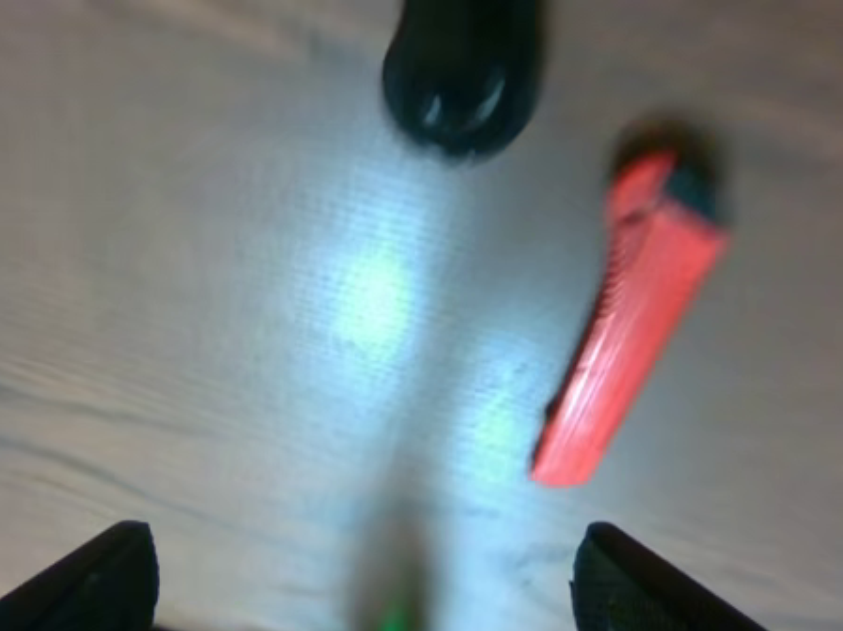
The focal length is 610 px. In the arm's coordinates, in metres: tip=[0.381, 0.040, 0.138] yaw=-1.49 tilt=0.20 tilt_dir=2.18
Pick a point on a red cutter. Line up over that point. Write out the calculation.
Red cutter: at (665, 231)
Spot straight below the gripper: (431, 216)
Error right in the picture ~ 0.076 m
Error up in the picture ~ 0.008 m (measured parallel to the ground, though from here the point appears below the landing spot)
Picture right, in the arm's axes = (cos(yaw), sin(yaw)) = (cos(-1.49), sin(-1.49)) = (0.081, -0.997)
Picture up, in the arm's axes = (-sin(yaw), cos(yaw)) = (0.997, 0.081)
Move = error right * picture right + error up * picture up = 0.076 * (0.081, -0.997) + 0.008 * (0.997, 0.081) = (0.014, -0.075) m
Target = tip + move = (0.381, 0.040) + (0.014, -0.075) = (0.395, -0.035) m
Length of the move = sqrt(0.014**2 + (-0.075)**2) = 0.076 m
Lined up already (within 0.02 m)? 0.076 >= 0.02, so no
